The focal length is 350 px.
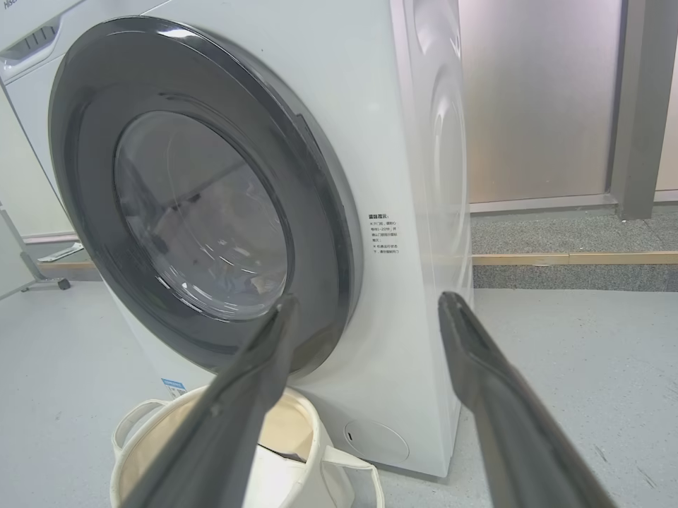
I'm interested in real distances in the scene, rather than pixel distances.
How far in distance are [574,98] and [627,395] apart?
0.90m

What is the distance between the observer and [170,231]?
1.964 feet

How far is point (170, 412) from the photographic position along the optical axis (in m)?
0.58

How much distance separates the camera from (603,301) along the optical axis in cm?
88.3

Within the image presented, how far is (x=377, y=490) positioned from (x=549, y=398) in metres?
0.44

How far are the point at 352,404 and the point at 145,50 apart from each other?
1.729 ft

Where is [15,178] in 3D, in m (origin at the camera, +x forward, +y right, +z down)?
(1.813, -1.618, -0.380)

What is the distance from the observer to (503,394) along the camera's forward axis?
0.07m

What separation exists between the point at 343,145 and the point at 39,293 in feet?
7.51

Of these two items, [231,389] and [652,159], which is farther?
[652,159]

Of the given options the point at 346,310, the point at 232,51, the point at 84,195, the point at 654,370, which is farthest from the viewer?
the point at 654,370

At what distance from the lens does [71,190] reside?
0.54 metres

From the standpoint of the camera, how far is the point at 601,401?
62.8cm

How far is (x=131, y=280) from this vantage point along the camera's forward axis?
588 mm

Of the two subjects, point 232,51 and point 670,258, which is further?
point 670,258

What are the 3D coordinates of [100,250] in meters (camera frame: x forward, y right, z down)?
(0.577, -0.377, -0.005)

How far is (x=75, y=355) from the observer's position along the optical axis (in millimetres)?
1267

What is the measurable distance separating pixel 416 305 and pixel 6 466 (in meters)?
1.07

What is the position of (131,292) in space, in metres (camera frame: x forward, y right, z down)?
(0.589, -0.337, 0.063)

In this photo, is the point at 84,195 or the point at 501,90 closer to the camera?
the point at 84,195

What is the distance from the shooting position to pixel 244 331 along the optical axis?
525 millimetres

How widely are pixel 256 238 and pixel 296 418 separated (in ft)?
0.95

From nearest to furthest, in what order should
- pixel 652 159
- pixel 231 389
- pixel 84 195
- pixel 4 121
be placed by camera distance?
pixel 231 389, pixel 84 195, pixel 652 159, pixel 4 121
